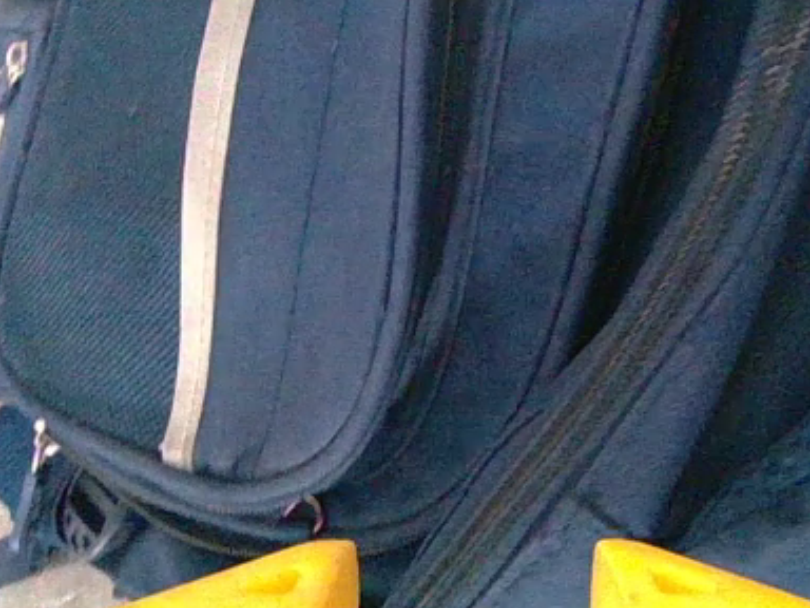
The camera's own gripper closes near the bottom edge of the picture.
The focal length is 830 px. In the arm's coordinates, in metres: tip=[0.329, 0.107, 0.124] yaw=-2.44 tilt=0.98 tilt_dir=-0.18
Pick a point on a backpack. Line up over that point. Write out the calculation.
Backpack: pixel (469, 172)
Going straight down, the gripper lands at: (737, 543)
Gap right in the image ≈ -0.037 m
Gap up in the image ≈ 0.069 m
Image right, in the arm's axes = (cos(yaw), sin(yaw)) = (cos(-2.44), sin(-2.44)) = (-0.764, -0.645)
Image up, in the arm's axes = (-sin(yaw), cos(yaw)) = (0.645, -0.764)
Move = gap right × image right + gap up × image up = -0.037 × (-0.764, -0.645) + 0.069 × (0.645, -0.764) = (0.073, -0.029) m
Goal = tip + move = (0.329, 0.107) + (0.073, -0.029) = (0.402, 0.078) m
Distance to move = √(0.073² + (-0.029)²) = 0.079 m
Lined up already (within 0.02 m)? 0.079 ≥ 0.02, so no
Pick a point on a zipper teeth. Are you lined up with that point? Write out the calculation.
Zipper teeth: pixel (758, 96)
Going straight down, the gripper lands at: (737, 543)
Gap right in the image ≈ 0.021 m
Gap up in the image ≈ 0.066 m
Image right, in the arm's axes = (cos(yaw), sin(yaw)) = (cos(-2.44), sin(-2.44)) = (-0.764, -0.645)
Image up, in the arm's axes = (-sin(yaw), cos(yaw)) = (0.645, -0.764)
Move = gap right × image right + gap up × image up = 0.021 × (-0.764, -0.645) + 0.066 × (0.645, -0.764) = (0.027, -0.064) m
Goal = tip + move = (0.329, 0.107) + (0.027, -0.064) = (0.356, 0.043) m
Distance to move = √(0.027² + (-0.064)²) = 0.069 m
Lined up (within 0.02 m)? 0.069 ≥ 0.02, so no
